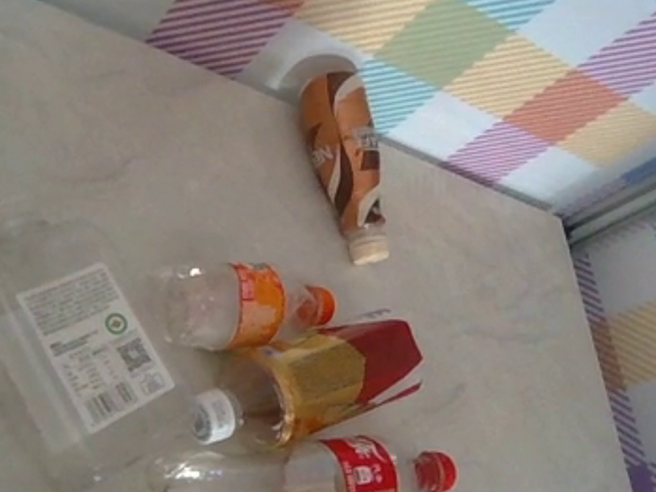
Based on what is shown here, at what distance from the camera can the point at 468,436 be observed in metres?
0.643

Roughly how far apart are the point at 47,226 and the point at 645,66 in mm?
570

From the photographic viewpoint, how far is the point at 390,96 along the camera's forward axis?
706 mm

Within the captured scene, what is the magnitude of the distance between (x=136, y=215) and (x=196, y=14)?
0.593 feet

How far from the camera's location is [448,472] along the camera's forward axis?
0.542m

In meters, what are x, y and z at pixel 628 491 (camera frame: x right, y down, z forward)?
(0.307, 0.251, 0.766)

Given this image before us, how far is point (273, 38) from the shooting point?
62.0 cm

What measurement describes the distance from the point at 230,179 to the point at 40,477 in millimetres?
279

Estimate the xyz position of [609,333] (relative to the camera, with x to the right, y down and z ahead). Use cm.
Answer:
(34.1, 10.7, 91.4)

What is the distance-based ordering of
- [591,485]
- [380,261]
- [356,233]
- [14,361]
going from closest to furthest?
[14,361] → [356,233] → [380,261] → [591,485]

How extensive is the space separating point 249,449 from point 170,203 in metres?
0.187

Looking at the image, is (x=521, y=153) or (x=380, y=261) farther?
(x=521, y=153)

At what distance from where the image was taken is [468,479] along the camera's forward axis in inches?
24.36

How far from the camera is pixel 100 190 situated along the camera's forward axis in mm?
505

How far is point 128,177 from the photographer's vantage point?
0.525 metres

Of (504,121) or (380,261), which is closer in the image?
(380,261)

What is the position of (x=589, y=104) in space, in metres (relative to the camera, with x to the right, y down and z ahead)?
(0.259, -0.141, 0.754)

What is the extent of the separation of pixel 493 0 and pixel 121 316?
0.402m

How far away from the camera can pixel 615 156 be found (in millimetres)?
846

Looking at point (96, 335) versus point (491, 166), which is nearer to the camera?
point (96, 335)

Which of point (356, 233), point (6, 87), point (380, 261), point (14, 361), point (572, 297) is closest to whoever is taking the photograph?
point (14, 361)

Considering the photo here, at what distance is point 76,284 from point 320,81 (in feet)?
1.035

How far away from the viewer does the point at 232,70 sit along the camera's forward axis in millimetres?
648
